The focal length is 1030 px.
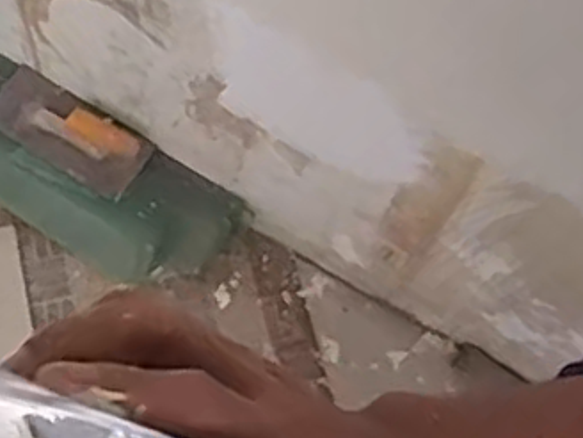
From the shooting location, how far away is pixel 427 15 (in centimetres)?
94.0

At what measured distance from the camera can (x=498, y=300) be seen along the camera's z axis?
1361 mm

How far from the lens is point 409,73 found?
1.032m

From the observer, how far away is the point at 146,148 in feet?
4.904

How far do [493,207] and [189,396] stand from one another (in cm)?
94.4

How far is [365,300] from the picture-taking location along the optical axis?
1.563 m

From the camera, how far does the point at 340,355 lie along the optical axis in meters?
1.527

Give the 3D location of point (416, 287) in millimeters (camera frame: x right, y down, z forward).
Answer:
(171, 95, 1464)

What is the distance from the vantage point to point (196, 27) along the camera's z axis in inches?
45.74

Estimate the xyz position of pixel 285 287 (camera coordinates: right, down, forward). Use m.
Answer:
(-0.013, 0.103, 1.566)

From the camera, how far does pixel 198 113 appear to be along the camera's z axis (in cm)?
132.4

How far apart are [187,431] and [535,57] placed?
2.398 feet

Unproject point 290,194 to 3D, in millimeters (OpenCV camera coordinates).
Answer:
(-4, -33, 1410)

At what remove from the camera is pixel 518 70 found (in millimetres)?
945
